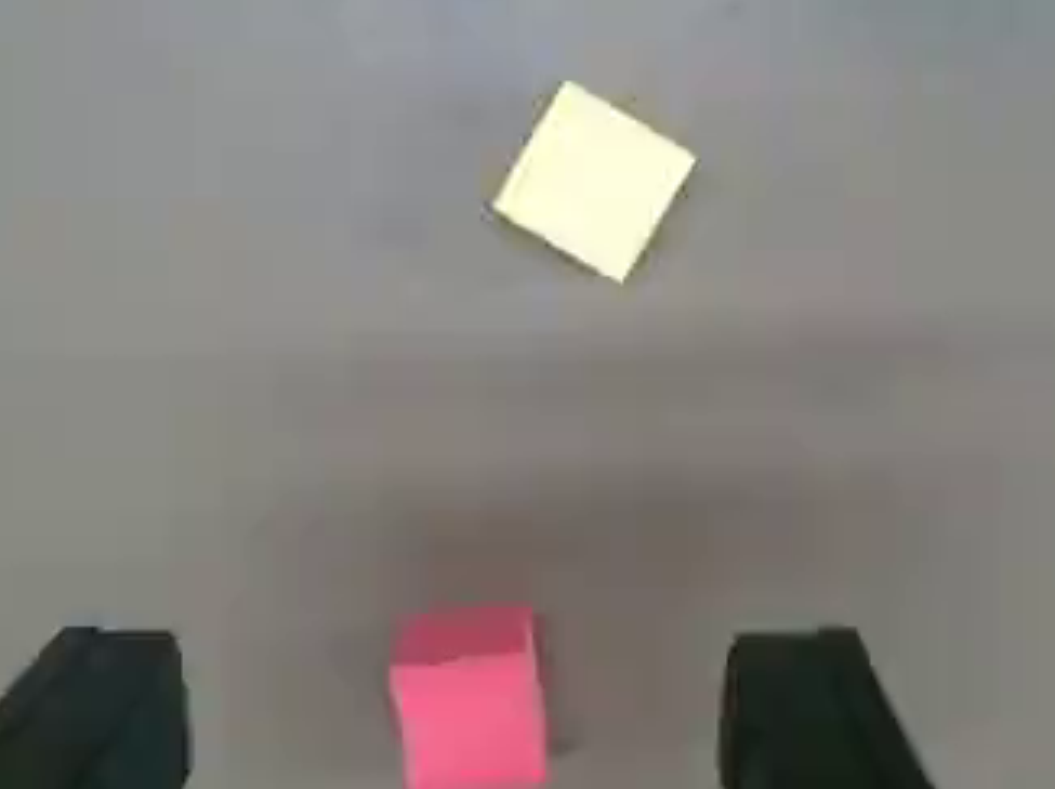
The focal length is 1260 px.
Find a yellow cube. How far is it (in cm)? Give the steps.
Position in the image: (592, 183)
Edge pixels: (526, 143), (658, 220)
Span in pixels = sqrt((658 - 526)^2 + (220 - 143)^2) = 153 px
Actual span: about 6.1 cm
Depth = focal length * actual span / span in pixels = 1260 * 6.1 / 153 = 50.2 cm
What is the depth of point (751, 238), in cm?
57.1
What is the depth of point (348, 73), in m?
0.559
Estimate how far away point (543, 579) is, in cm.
58.8
